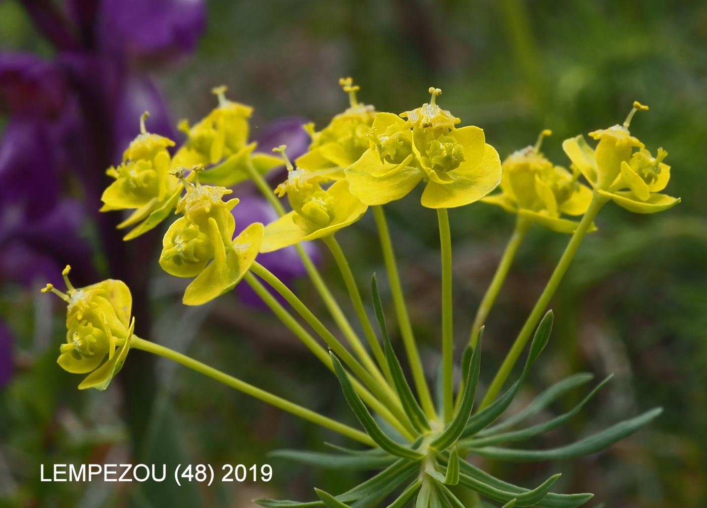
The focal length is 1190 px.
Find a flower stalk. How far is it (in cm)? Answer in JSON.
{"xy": [252, 391], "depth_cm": 8.4}
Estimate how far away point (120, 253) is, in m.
0.148
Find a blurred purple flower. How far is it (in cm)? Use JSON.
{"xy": [269, 259], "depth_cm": 12.9}
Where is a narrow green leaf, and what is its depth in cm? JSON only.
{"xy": [577, 446], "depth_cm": 9.1}
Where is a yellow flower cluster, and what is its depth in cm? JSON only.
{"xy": [208, 242], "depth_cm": 8.3}
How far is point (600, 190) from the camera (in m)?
0.087
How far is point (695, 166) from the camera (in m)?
0.175
